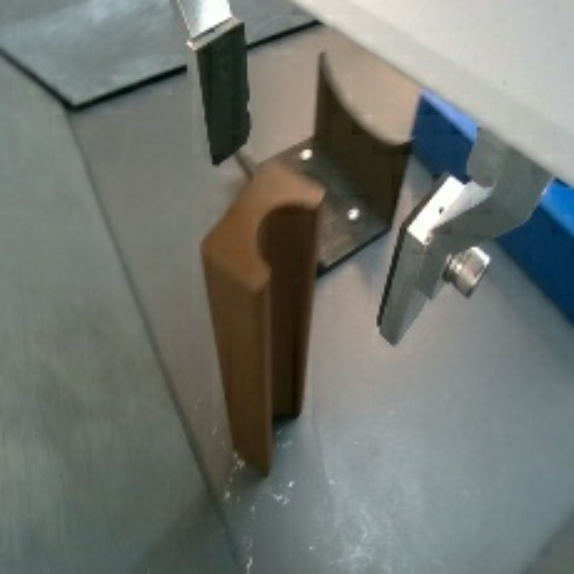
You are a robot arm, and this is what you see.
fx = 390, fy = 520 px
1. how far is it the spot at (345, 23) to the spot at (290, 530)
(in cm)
approx 22.1 cm
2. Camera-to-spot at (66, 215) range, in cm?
Looks like 31.4 cm.
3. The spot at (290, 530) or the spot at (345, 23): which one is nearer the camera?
Looks like the spot at (345, 23).
